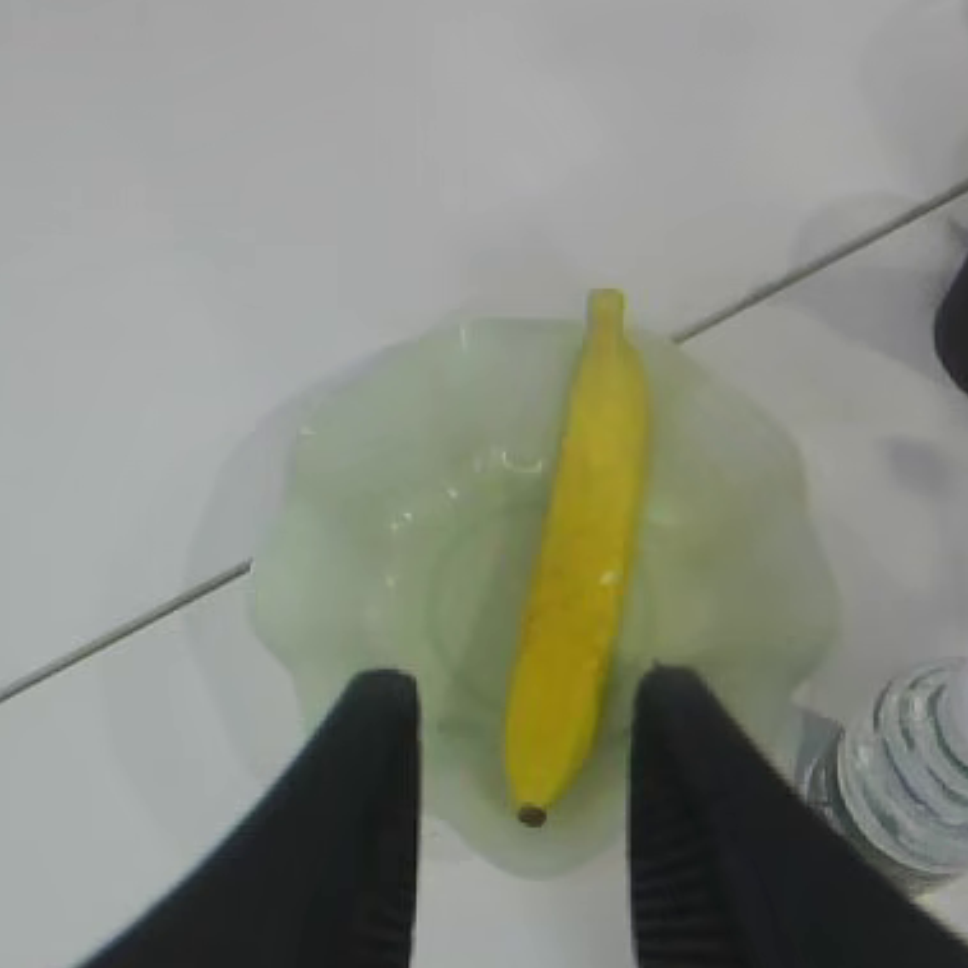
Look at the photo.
Operator: How big is the yellow banana along its longest side? Give it in inches.
Robot: 7.3
Operator: Depth to the yellow banana, please. Give it in inches.
Robot: 19.5
Operator: Any idea how wide the yellow banana is? Give it in inches.
Robot: 1.4
Operator: Where along the depth axis is the pale green plate, counting from the camera? Give it in inches.
Robot: 20.7
